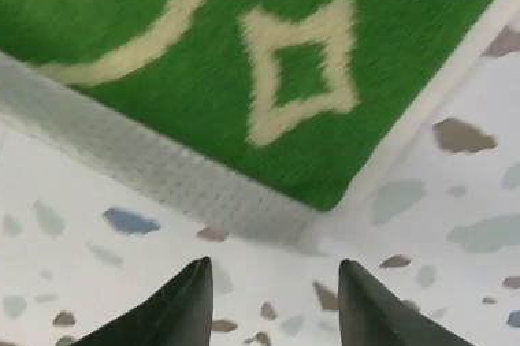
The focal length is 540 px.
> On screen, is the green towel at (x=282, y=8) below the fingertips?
No.
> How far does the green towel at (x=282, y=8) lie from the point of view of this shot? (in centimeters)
~13.3 cm.
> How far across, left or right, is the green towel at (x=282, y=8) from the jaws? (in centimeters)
Right by 0.2 cm.
